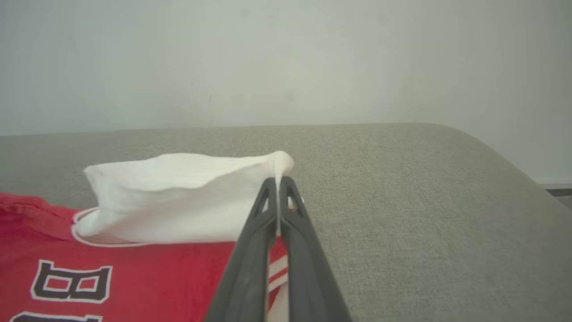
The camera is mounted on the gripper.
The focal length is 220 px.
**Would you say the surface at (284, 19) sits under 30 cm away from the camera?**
no

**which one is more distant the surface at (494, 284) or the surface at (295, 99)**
surface at (295, 99)

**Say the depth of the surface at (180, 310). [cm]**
13.0

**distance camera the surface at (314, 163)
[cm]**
26.6

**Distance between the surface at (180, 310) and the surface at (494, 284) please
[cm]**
21.4

